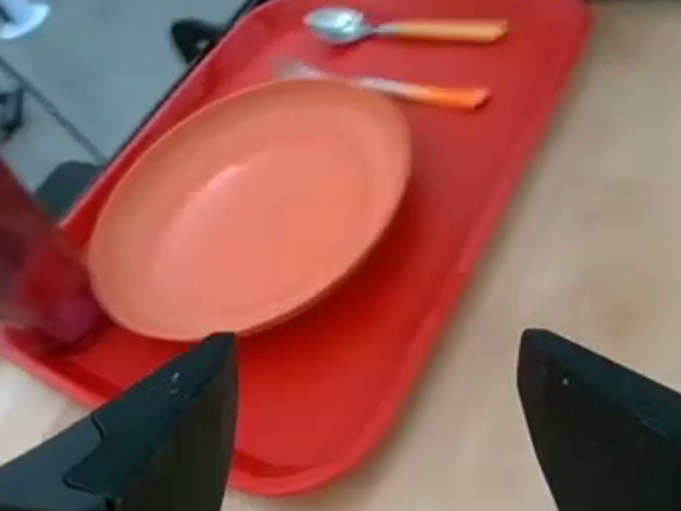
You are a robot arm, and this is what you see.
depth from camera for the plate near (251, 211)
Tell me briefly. Approximately 50.2 cm.
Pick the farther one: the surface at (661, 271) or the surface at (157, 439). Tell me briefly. It's the surface at (661, 271).
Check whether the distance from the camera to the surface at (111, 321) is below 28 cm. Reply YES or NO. NO
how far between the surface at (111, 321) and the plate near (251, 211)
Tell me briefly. Best guess: 13.5 cm.
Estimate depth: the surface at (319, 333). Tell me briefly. Approximately 41.3 cm.
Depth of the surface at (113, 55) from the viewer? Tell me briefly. I'd estimate 297.3 cm.
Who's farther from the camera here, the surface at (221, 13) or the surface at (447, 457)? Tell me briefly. The surface at (221, 13) lies farther out.
